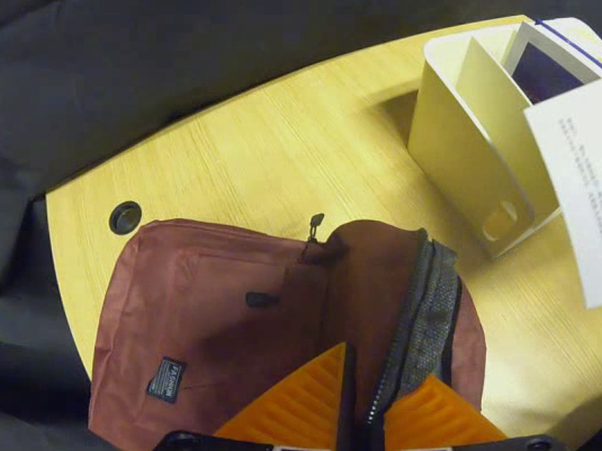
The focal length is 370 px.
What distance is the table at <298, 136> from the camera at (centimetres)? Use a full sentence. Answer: In this image, the depth of the table at <298, 136> is roughly 50.6 centimetres.
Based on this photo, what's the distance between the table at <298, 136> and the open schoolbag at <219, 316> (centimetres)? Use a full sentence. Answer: distance from the table at <298, 136> to the open schoolbag at <219, 316> is roughly 30.8 centimetres
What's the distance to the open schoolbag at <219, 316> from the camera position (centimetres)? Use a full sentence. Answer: By my estimate, the open schoolbag at <219, 316> is 34.0 centimetres from the camera.
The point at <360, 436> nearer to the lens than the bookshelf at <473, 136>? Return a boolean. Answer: True
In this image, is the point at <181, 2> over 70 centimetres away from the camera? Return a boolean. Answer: False
